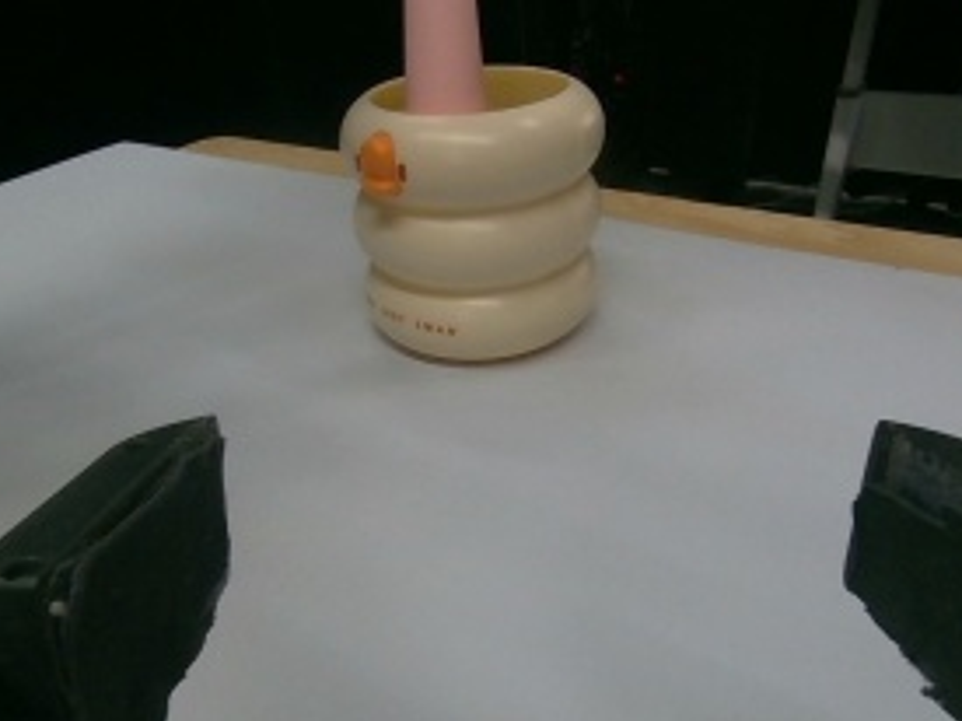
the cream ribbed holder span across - 0.094 m
